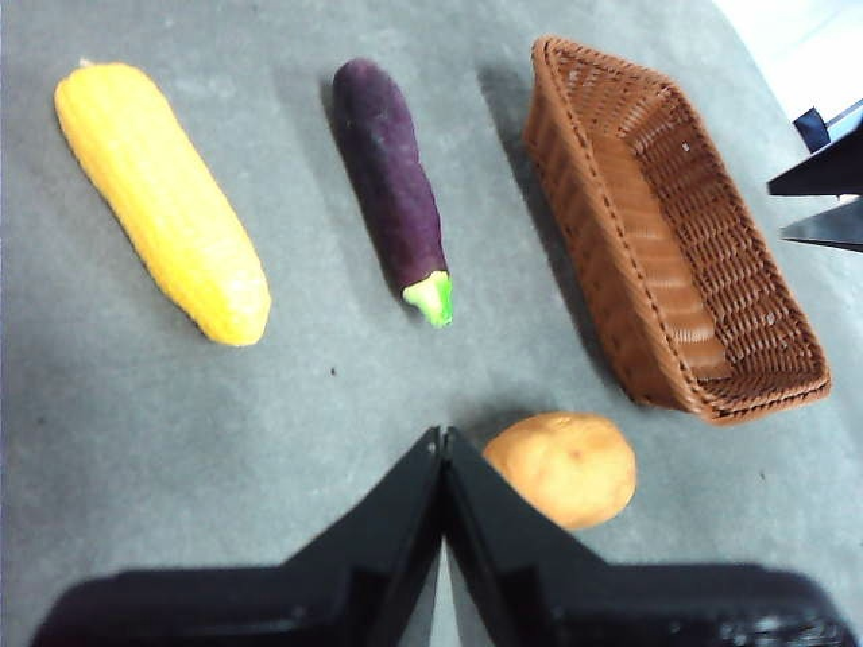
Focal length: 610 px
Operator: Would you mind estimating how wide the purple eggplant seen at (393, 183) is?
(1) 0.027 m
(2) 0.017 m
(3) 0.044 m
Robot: 3
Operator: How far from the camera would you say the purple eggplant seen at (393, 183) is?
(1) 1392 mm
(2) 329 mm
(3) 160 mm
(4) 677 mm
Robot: 2
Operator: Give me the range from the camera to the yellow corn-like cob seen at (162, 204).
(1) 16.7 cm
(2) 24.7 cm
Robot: 2
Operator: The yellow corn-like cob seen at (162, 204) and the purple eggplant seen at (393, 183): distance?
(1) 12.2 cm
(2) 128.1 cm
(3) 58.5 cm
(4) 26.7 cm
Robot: 1
